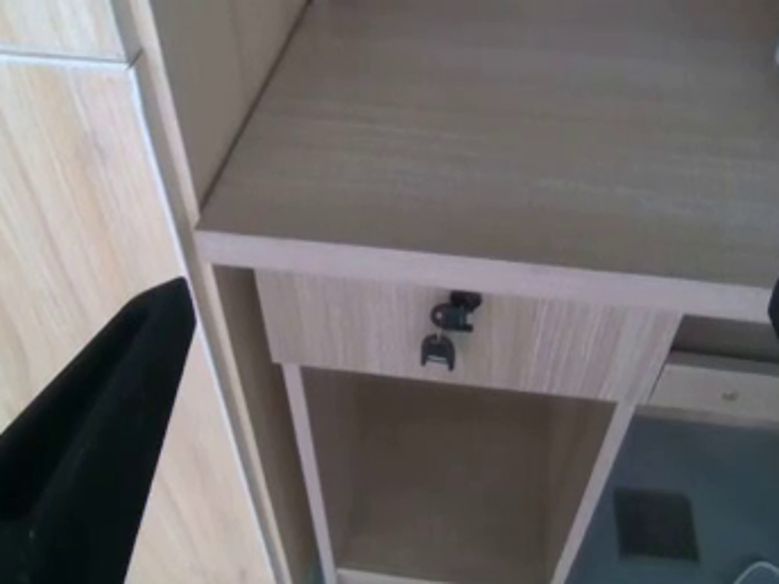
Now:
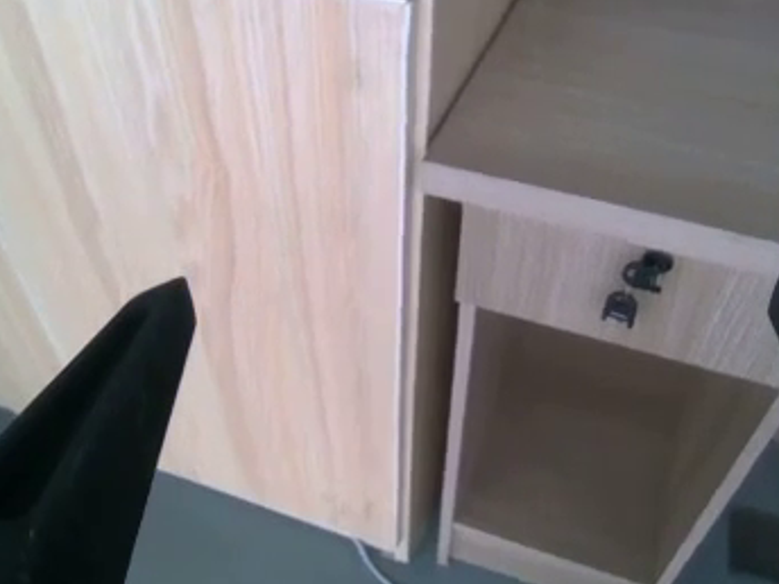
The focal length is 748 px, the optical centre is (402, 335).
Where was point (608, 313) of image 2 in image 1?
[426, 357]
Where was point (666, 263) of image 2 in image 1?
[474, 301]
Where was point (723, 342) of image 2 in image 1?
[550, 367]
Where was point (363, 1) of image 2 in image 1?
[81, 70]
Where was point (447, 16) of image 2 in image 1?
[191, 71]
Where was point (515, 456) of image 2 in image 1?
[392, 485]
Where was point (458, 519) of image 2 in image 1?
[341, 565]
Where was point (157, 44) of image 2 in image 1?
out of view
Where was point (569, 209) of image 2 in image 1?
[361, 260]
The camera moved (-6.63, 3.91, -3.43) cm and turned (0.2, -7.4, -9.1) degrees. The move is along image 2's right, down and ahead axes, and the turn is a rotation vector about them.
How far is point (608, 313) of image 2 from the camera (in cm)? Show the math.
In image 1: (426, 357)
Lens distortion: small
Corrected for the turn = (426, 357) rotated by (-0.2, 7.4, 9.1) degrees = (519, 371)
Shift in x = 519 - 608 = -89 px
Pixels from centre = 519 - 402 = 117 px
Depth = (focal length × move right - pixels from centre × move ahead) / shift = (748 × (-6.63) - 117 × (-3.43)) / (-89) = (-4959.24 - (-401.31)) / (-89) = -4557.93 / (-89) = 51.2 cm
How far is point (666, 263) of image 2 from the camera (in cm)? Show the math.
In image 1: (474, 301)
Lens distortion: small
Corrected for the turn = (474, 301) rotated by (-0.2, 7.4, 9.1) degrees = (577, 323)
Shift in x = 577 - 666 = -89 px
Pixels from centre = 577 - 402 = 175 px
Depth = (focal length × move right - pixels from centre × move ahead) / shift = (748 × (-6.63) - 175 × (-3.43)) / (-89) = (-4959.24 - (-600.25)) / (-89) = -4358.99 / (-89) = 49.0 cm
